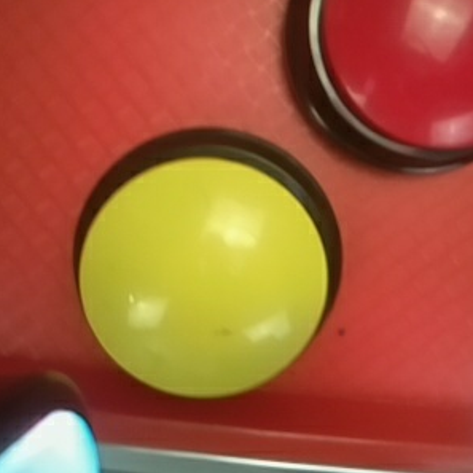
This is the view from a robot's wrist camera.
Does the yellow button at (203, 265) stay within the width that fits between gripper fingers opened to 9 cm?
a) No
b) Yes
b
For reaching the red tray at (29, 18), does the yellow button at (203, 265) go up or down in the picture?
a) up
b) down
a
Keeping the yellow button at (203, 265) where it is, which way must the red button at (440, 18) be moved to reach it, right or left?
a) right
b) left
b
